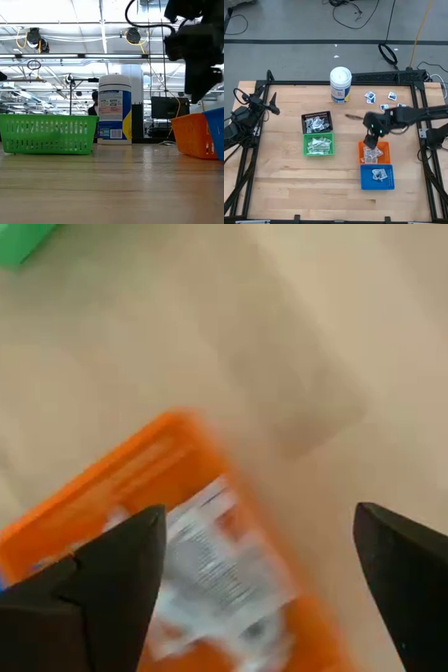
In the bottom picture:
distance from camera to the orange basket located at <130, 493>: 21.3 cm
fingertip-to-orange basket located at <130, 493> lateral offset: 5.7 cm left
